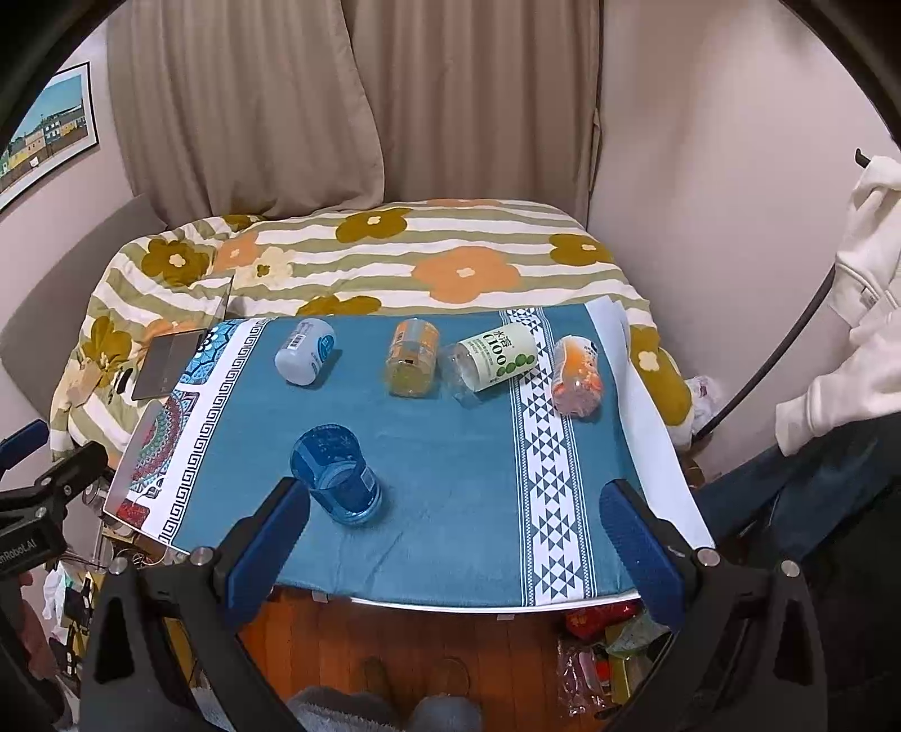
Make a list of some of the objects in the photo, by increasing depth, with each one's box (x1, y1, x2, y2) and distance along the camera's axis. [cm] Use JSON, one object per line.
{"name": "blue plastic cup", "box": [291, 425, 381, 525], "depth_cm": 31.1}
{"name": "blue patterned tablecloth", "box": [127, 301, 711, 608], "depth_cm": 33.0}
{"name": "white plastic bottle", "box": [440, 323, 538, 405], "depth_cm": 39.0}
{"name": "white plastic bottle", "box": [275, 318, 336, 386], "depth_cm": 40.0}
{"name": "floral striped blanket", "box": [51, 199, 693, 467], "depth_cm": 97.7}

